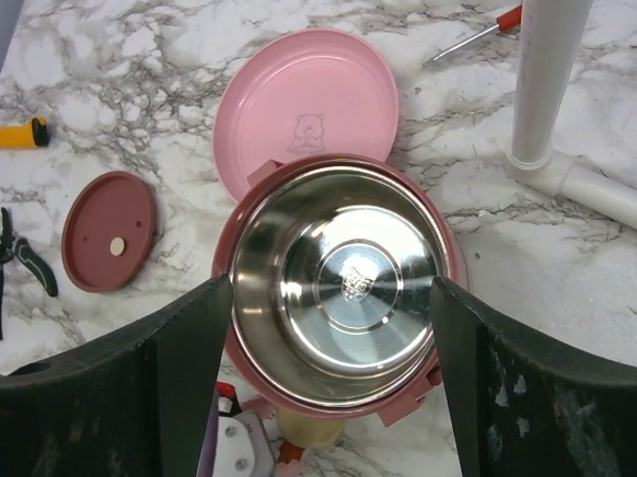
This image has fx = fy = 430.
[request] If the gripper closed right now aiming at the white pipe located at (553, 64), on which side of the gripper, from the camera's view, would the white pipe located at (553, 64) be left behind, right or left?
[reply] Right
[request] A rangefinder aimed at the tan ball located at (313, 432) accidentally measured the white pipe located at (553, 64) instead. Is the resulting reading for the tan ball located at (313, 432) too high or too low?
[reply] Too low
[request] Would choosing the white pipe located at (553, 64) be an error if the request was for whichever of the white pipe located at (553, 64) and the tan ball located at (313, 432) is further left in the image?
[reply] Yes
